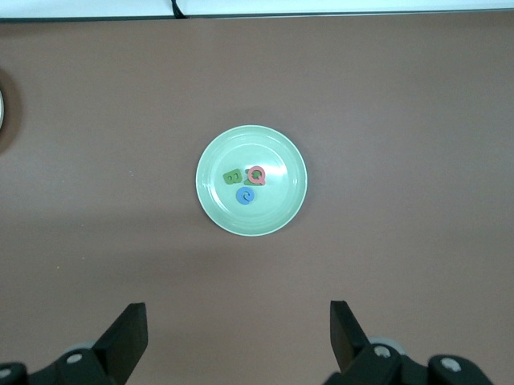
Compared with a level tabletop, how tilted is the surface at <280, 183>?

2°

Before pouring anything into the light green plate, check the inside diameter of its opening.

186 millimeters

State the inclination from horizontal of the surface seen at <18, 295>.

0°

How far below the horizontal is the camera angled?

88°

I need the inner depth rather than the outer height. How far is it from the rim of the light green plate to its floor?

15 millimeters

